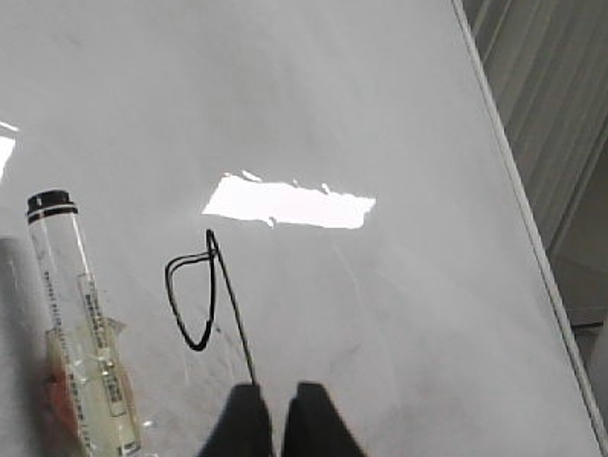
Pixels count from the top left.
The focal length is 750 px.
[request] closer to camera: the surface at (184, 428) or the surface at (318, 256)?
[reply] That's the surface at (184, 428).
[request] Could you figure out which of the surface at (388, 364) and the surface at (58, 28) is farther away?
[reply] I'd go with the surface at (388, 364).
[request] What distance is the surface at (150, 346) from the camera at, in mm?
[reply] Maybe 281 mm.
